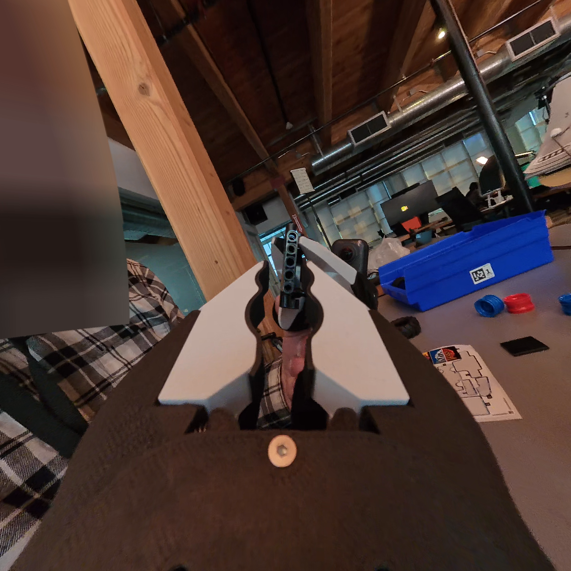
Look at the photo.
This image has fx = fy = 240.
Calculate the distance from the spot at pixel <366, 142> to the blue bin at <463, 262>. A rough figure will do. Looks like 501 cm.
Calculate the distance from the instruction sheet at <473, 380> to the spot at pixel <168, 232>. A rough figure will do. Looks like 441 cm.
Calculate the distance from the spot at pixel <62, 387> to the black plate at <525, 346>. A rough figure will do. Looks like 47 cm.
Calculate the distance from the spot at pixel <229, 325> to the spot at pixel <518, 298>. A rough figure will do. Looks like 47 cm.
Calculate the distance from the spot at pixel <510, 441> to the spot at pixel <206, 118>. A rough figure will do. Looks like 427 cm.
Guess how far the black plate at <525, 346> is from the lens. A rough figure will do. Close to 28 cm.
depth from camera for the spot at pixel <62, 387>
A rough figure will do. About 19 cm from the camera.
